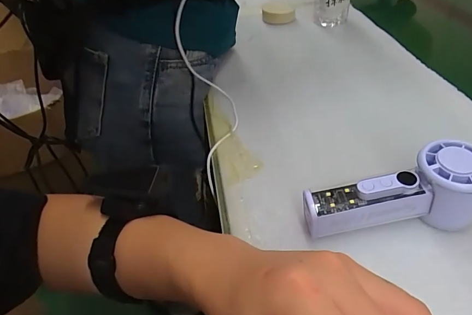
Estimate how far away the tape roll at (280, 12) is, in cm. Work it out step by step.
Edges: (262, 13), (295, 13)
Actual span ≈ 6.6 cm
Span in pixels = 295 - 262 = 33 px
Focal length ≈ 340 px
Depth = focal length · actual span / span in pixels = 340 · 6.6 / 33 = 68.0 cm
